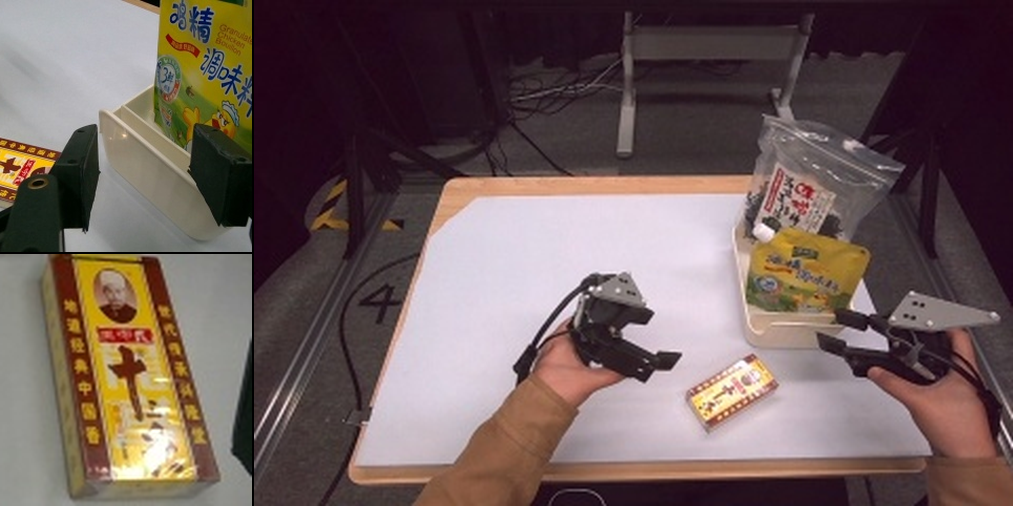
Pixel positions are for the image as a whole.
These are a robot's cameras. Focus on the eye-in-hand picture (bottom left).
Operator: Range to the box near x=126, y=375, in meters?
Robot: 0.234 meters.
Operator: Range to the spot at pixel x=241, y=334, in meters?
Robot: 0.310 meters.
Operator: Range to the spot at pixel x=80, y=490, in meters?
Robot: 0.211 meters.
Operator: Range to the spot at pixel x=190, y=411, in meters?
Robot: 0.238 meters.
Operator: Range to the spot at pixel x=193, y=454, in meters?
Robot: 0.226 meters.
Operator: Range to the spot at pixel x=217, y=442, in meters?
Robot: 0.265 meters.
